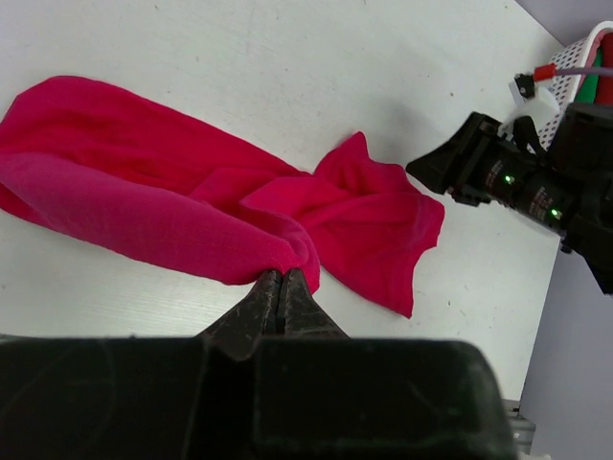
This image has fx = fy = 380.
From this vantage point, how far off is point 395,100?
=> 56.0 cm
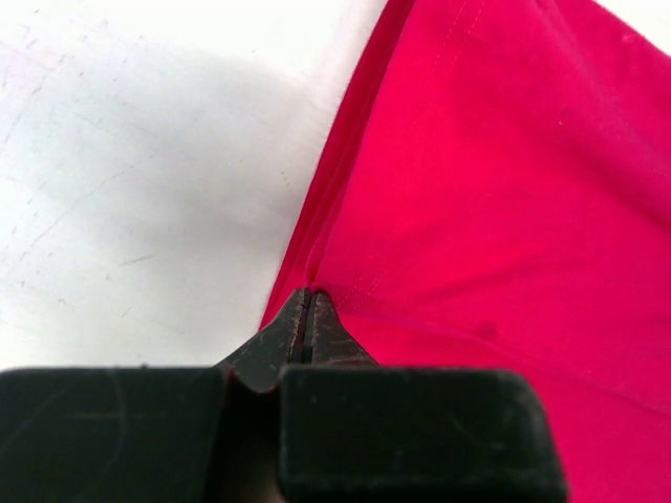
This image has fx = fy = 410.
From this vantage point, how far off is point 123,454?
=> 3.0 cm
